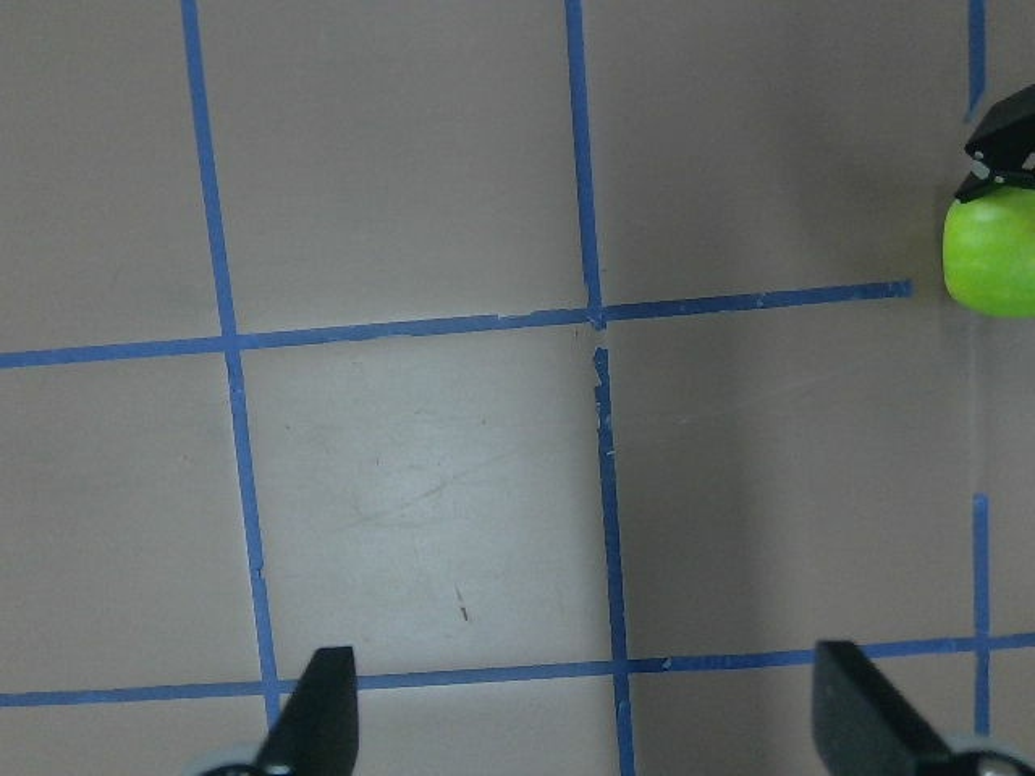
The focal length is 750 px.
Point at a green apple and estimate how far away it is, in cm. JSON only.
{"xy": [990, 230], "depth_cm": 40.7}
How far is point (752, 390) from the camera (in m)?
0.48
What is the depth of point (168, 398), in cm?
49.5
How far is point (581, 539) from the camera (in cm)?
49.8
